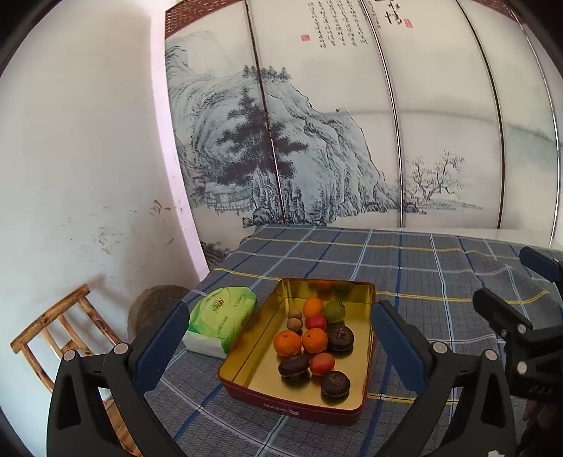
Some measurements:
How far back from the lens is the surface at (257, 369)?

roughly 27.4 centimeters

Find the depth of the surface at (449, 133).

roughly 55.8 centimeters

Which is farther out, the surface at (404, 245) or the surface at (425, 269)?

the surface at (404, 245)

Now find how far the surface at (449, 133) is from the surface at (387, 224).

roughly 46.8 centimeters

